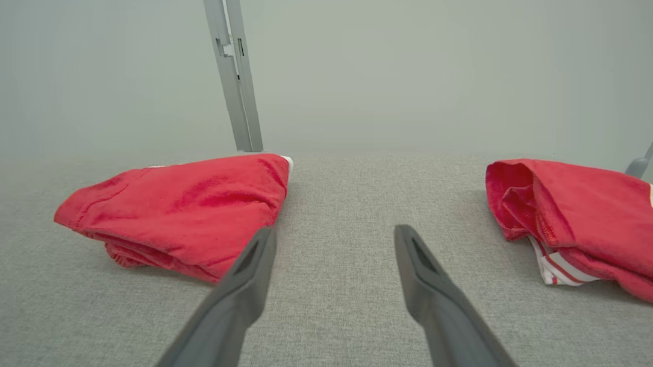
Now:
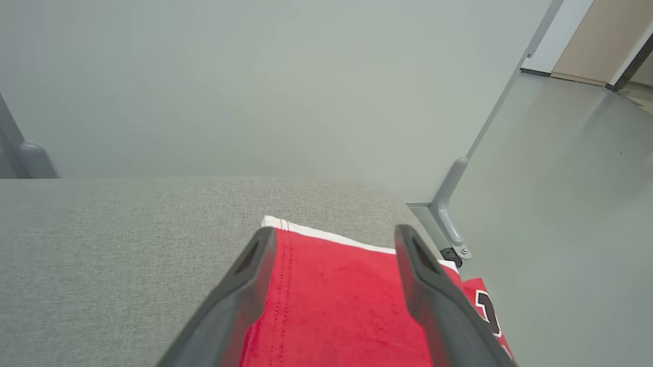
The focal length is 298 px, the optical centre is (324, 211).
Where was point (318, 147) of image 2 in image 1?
[490, 145]
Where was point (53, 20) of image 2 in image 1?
[301, 57]
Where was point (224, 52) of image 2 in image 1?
[416, 66]
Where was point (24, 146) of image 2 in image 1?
[263, 150]
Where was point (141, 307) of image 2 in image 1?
[416, 199]
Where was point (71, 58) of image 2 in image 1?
[307, 82]
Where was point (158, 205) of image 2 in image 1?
[396, 157]
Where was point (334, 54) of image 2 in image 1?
[511, 55]
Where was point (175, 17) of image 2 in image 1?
[383, 43]
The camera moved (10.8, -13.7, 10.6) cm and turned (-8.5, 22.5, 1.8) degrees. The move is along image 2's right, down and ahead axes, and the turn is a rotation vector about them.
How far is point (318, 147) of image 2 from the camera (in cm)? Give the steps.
In image 1: (490, 145)
Lens distortion: small
Corrected for the turn = (490, 145) rotated by (8.5, -22.5, -1.8) degrees = (360, 105)
Parallax in x = 360 - 318 = 42 px
Pixels from centre = 360 - 324 = 36 px
Depth = (focal length * move right - pixels from centre * move ahead) / parallax = (298 * 10.8 - 36 * 10.6) / 42 = (3218.4 - 381.6) / 42 = 2836.8 / 42 = 67.5 cm
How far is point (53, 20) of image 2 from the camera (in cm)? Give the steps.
In image 1: (301, 57)
Lens distortion: too large to triangulate
Estimated depth ~ 41.9 cm
